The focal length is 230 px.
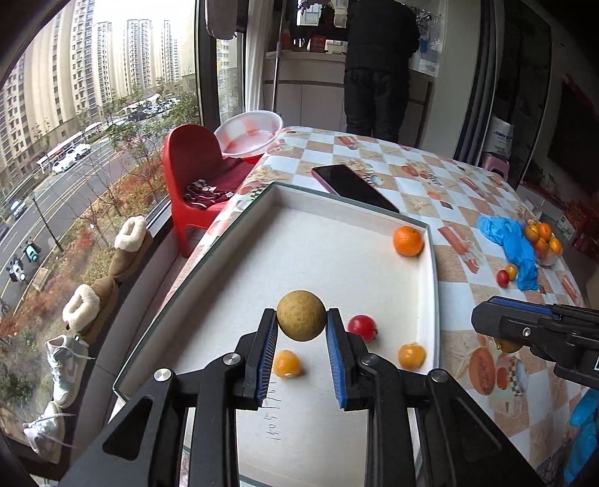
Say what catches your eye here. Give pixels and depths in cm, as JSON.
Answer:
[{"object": "white basin", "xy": [249, 133], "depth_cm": 119.5}, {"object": "white tray", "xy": [434, 262], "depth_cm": 21.1}, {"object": "tan round fruit", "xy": [301, 315], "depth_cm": 10.7}, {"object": "red chair", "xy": [191, 176], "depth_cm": 78.2}, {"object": "black phone", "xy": [353, 182], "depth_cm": 36.1}, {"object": "red fruit", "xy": [361, 327], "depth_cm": 16.9}]

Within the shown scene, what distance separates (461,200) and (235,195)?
1.413 ft

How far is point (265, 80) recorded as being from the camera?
48.10 inches

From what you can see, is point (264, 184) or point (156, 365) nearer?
point (156, 365)

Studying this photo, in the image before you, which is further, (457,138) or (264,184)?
(457,138)

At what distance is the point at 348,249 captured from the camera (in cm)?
25.9

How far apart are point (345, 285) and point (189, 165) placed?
807 millimetres

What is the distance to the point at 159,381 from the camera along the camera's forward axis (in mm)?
61

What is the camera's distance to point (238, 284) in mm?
213

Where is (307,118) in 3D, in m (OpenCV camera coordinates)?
(0.043, -0.961, 1.415)

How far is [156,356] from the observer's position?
15.1 cm

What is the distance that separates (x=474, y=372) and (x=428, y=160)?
546 millimetres

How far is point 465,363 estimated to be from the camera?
0.165 metres

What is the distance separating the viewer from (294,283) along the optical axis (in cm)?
22.0

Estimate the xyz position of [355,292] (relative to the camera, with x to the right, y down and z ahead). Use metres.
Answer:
(0.052, 0.035, 0.218)

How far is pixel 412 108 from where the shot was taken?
1.222m

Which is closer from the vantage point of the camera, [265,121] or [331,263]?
[331,263]

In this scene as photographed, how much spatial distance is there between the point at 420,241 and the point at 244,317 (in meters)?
0.206
